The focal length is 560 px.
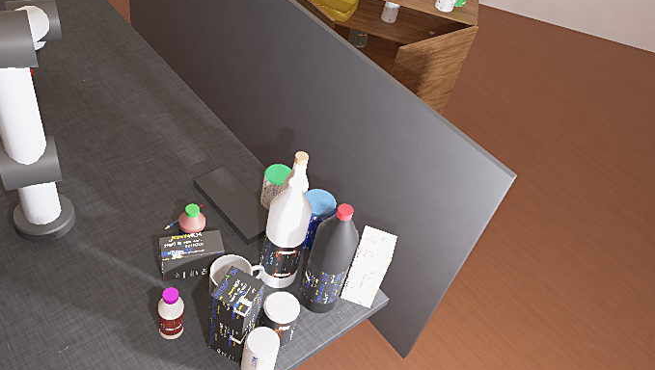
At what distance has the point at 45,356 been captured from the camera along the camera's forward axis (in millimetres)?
1098

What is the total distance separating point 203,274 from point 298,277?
222 millimetres

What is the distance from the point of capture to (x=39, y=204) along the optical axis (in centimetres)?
121.6

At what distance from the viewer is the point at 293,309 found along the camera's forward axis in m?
1.15

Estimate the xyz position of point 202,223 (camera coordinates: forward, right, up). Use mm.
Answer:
(1276, -286, -87)

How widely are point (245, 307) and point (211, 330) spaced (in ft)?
0.44

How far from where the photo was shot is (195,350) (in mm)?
1166

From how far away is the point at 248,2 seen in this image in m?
1.87

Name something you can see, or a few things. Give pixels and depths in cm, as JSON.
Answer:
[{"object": "box", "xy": [233, 203], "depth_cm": 142.1}, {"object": "can", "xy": [259, 355], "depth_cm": 105.6}, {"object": "bottle", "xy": [171, 314], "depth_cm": 110.5}]

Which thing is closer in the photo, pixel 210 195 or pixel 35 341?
pixel 35 341

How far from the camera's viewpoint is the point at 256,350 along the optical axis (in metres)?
1.06

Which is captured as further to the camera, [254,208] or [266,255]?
[254,208]

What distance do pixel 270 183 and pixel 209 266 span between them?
0.25 m

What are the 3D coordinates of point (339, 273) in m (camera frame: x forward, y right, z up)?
(1.172, 0.023, -0.183)

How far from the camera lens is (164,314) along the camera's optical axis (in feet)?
3.62

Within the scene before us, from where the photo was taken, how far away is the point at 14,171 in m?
1.12

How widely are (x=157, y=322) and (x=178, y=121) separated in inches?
25.55
